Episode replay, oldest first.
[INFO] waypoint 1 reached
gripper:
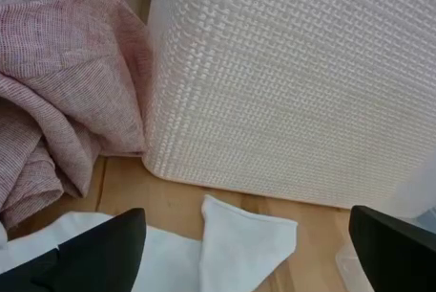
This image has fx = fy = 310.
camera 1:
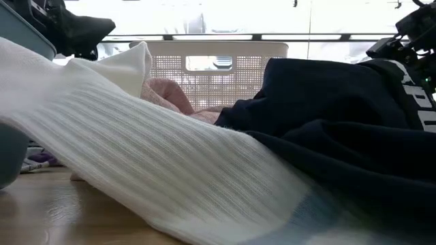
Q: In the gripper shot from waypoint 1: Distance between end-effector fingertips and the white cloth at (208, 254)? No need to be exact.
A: That's about 10cm.
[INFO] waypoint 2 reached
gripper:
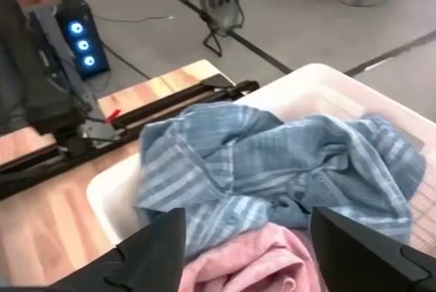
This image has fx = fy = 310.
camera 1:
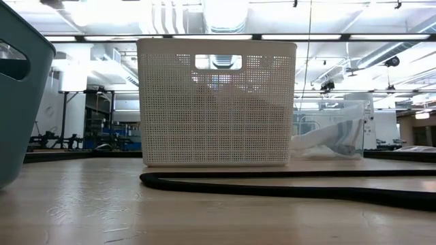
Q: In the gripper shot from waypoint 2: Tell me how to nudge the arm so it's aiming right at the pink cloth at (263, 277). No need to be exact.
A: Jog 3cm right and 17cm down.
